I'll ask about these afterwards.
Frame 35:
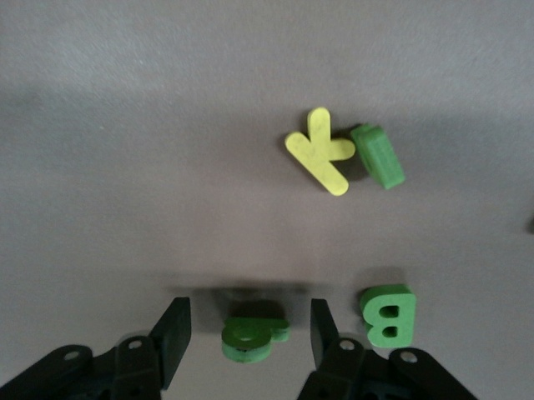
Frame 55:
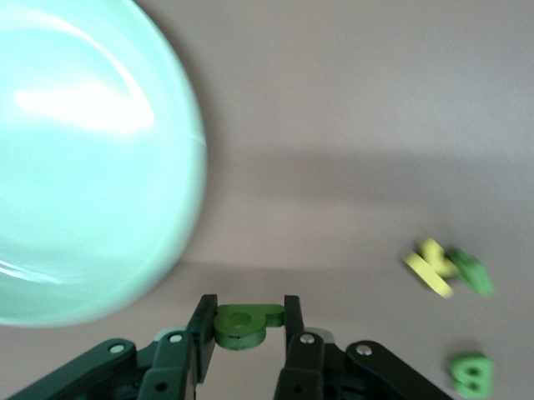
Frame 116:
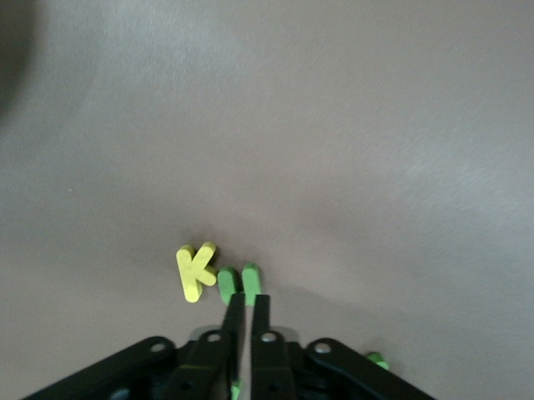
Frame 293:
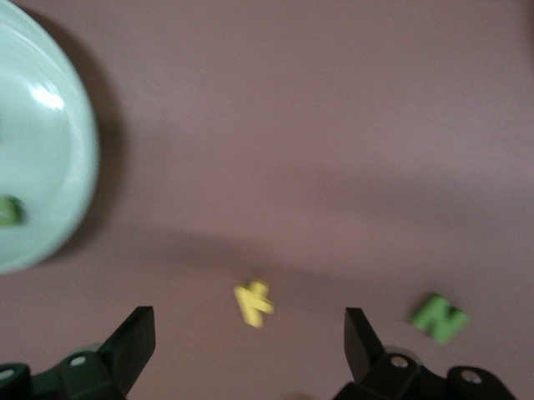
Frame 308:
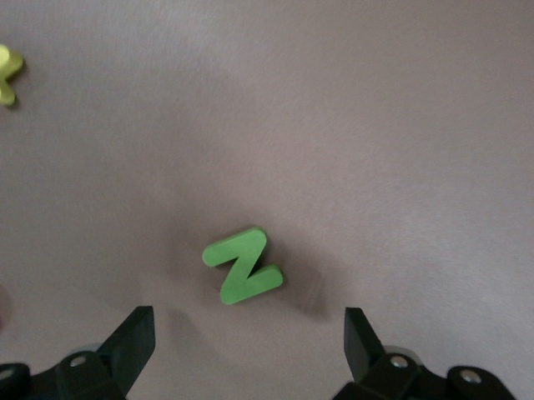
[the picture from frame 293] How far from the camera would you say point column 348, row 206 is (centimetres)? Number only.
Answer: 24.5
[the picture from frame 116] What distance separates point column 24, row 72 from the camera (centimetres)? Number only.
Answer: 17.5
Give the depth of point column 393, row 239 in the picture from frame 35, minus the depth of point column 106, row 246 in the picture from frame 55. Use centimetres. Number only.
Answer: -4.4
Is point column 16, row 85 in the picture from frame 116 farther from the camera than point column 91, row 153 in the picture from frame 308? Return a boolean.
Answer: True
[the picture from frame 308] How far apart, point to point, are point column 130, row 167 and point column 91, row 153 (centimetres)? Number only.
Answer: 2.0
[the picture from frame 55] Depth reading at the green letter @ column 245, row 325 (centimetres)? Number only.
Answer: 14.7
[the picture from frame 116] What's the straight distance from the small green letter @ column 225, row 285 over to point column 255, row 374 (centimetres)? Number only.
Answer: 9.8
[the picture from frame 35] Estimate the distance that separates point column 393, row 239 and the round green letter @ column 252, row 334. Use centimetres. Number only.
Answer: 8.0
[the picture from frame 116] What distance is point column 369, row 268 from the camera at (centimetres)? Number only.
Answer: 18.8
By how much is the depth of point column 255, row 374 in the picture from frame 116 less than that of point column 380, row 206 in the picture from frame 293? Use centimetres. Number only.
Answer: 15.3
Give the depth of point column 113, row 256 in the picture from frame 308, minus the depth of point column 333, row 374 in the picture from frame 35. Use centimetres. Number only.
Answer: 6.6
